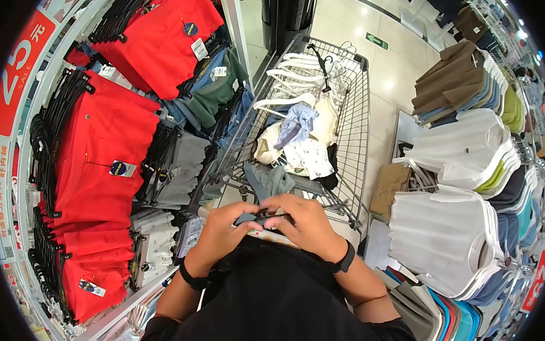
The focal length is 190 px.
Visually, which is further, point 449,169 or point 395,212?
point 395,212

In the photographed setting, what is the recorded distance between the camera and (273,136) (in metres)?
0.81

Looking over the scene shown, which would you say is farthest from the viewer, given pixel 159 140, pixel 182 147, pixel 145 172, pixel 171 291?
pixel 182 147

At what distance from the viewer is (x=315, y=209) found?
28.4 cm

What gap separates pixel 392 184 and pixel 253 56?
1.54 m

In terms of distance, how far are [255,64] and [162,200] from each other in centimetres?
139.8

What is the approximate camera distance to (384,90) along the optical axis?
1525 mm

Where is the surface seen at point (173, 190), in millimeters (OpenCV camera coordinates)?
(-377, 74, 648)

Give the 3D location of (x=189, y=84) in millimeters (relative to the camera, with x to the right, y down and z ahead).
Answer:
(-274, -285, 540)

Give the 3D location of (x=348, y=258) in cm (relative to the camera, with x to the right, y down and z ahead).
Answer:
(13.4, 15.3, 28.8)

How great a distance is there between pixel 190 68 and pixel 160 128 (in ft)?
0.75

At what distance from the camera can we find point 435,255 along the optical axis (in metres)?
0.57

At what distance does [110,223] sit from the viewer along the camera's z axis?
13.61 inches

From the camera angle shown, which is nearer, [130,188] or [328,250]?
[328,250]

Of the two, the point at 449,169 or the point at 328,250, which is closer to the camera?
the point at 328,250

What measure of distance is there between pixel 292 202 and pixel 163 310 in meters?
0.36

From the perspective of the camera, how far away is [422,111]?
103.3 centimetres

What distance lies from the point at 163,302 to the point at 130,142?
1.210 ft

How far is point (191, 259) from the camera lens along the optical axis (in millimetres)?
286

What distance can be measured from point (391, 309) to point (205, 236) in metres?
0.37

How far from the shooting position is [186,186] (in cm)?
75.3

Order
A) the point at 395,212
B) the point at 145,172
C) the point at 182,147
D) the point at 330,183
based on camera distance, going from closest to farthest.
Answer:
the point at 145,172
the point at 182,147
the point at 330,183
the point at 395,212

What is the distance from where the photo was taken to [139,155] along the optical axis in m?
0.41
